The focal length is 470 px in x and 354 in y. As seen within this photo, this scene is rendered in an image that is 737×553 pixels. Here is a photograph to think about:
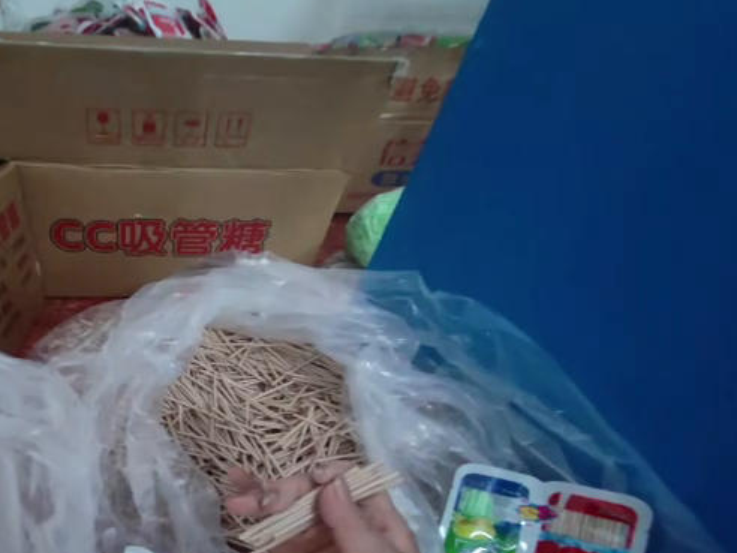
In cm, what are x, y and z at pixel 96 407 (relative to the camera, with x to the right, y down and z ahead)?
(-20.1, 12.8, 31.7)

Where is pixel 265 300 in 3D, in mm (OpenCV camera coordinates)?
(-91, 25, 470)

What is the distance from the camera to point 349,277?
1.586 feet

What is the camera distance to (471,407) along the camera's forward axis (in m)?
0.447

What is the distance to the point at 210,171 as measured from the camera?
0.612 m

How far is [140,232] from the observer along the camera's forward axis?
0.621 m

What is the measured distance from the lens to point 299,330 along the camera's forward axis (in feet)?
1.535

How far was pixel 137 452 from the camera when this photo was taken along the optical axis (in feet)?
1.001

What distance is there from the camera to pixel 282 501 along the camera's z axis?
0.215 metres

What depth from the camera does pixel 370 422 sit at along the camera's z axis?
1.428 ft

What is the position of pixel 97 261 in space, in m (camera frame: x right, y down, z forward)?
(-0.367, -0.048, 0.628)

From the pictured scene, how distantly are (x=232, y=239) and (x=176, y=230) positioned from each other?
8.0 cm

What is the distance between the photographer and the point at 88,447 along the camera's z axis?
30.1 centimetres
